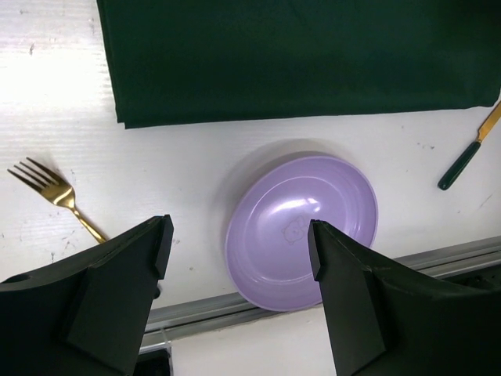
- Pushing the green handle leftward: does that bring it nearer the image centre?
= yes
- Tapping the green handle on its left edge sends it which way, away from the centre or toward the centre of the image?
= away from the centre
